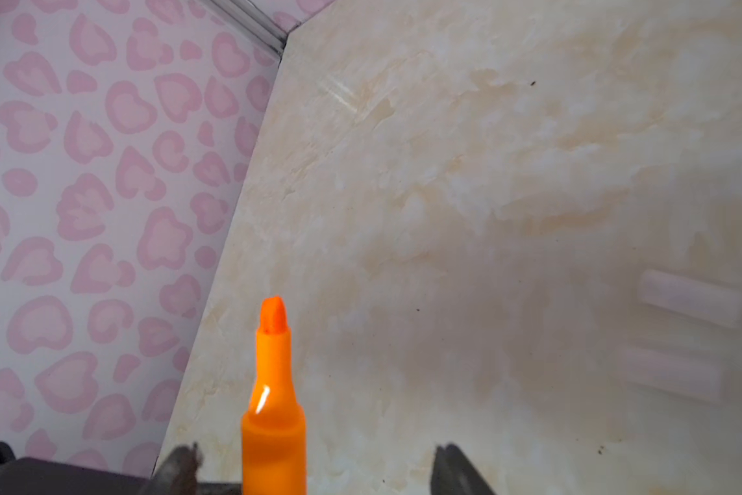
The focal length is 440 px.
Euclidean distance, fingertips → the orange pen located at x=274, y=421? about 0.014 meters
